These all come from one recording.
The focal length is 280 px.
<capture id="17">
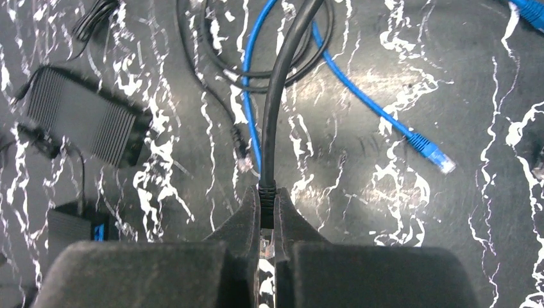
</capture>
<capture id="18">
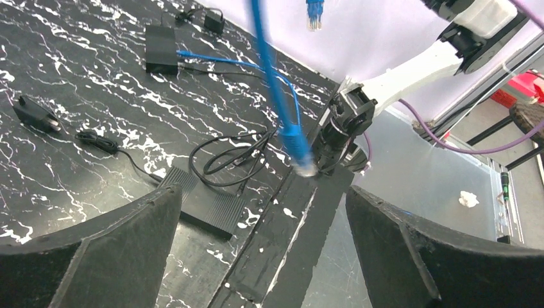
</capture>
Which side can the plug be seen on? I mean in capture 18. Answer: left
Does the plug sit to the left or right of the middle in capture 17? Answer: right
